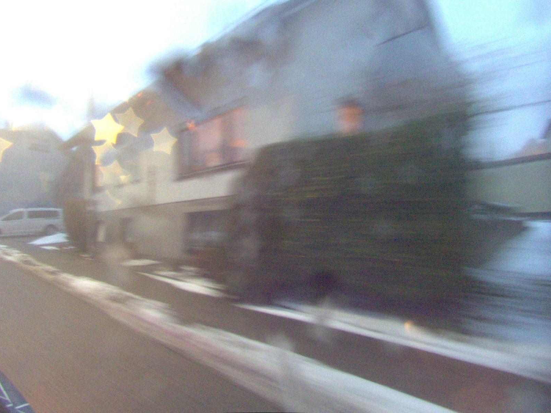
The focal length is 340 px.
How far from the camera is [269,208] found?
519cm

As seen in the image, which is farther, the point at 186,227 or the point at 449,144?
the point at 186,227

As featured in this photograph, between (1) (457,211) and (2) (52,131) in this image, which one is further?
(2) (52,131)

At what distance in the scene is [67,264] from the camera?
9.21m

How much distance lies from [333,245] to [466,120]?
1948 millimetres

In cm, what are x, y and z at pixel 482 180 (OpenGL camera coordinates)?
(197, 24, -332)

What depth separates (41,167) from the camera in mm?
33695

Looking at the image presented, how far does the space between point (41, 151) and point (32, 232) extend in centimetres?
1647

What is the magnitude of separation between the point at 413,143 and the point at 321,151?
1184mm

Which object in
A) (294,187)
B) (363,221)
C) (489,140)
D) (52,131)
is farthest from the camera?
(52,131)

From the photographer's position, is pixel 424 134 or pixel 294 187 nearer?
pixel 424 134

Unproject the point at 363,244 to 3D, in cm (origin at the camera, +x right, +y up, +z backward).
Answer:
(103, -43, -402)

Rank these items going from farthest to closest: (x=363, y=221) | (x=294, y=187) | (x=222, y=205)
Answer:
(x=222, y=205) → (x=294, y=187) → (x=363, y=221)

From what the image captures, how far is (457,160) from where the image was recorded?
345cm

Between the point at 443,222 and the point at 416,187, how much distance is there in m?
0.44

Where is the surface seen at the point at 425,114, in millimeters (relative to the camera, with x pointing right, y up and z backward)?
(1616, 962, -3747)

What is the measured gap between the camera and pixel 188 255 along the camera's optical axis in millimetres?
9105

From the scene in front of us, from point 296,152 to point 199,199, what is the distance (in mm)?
4501

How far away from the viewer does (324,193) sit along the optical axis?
4.42 metres

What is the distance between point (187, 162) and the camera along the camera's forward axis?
9.94 meters

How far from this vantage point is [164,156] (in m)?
10.0

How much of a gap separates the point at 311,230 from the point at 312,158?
0.94 metres

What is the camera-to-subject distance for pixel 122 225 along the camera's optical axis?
12.2 meters
